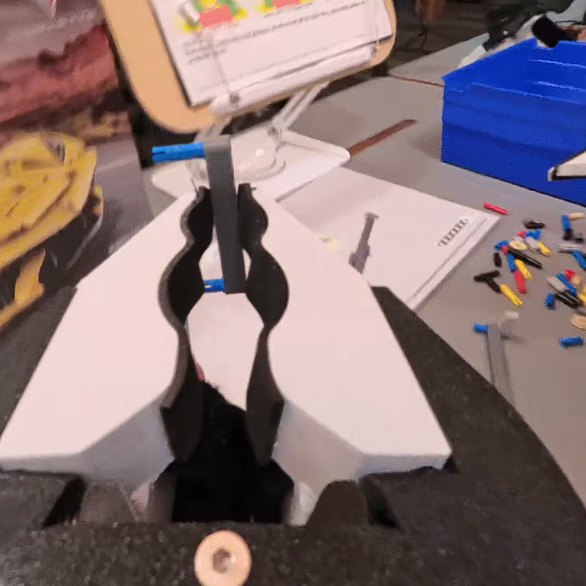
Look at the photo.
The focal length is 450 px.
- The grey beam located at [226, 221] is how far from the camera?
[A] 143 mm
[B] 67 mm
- [A] 143 mm
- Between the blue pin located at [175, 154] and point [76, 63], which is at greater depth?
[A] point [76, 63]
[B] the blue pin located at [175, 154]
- [A] point [76, 63]
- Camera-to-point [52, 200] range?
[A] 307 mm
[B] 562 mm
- [A] 307 mm
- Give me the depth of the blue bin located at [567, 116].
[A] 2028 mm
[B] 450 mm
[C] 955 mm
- [B] 450 mm
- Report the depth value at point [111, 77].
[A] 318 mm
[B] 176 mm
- [A] 318 mm
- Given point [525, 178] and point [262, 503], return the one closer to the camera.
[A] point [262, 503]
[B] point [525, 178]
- [A] point [262, 503]
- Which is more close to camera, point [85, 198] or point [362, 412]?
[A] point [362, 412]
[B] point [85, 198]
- [A] point [362, 412]
